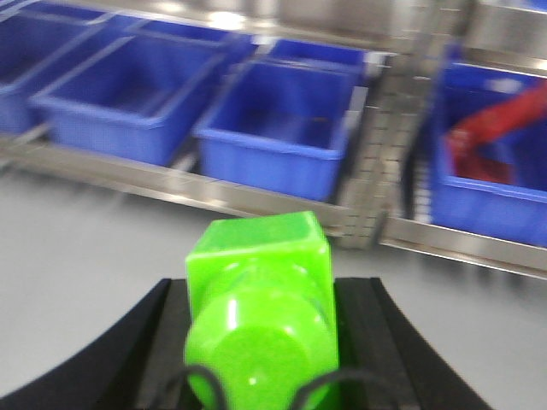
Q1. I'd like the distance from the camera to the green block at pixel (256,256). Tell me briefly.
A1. 9.9 centimetres or so.

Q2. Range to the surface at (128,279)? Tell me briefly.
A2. About 107.5 centimetres.

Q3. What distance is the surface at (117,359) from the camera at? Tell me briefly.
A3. 8.2 centimetres.

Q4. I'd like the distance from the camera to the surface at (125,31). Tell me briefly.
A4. Roughly 162.9 centimetres.

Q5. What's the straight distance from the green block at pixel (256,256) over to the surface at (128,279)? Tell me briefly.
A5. Around 105.5 centimetres, point to point.

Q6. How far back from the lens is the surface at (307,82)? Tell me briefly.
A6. Around 135.4 centimetres.

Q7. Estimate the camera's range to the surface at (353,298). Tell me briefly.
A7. About 10.7 centimetres from the camera.

